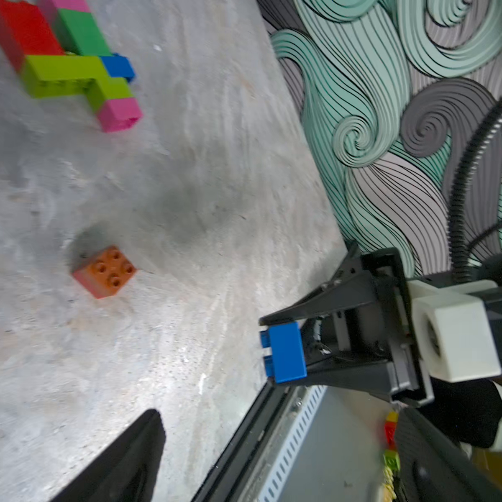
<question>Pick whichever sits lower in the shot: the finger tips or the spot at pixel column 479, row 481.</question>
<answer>the spot at pixel column 479, row 481</answer>
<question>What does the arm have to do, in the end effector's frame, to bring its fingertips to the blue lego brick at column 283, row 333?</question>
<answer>0.2 centimetres to the right, 3.8 centimetres down, 8.1 centimetres forward</answer>
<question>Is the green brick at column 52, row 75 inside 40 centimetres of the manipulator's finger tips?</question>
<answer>yes</answer>
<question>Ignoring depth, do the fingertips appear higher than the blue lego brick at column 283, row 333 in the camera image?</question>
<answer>no</answer>
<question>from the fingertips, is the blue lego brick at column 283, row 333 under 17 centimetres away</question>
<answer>yes</answer>
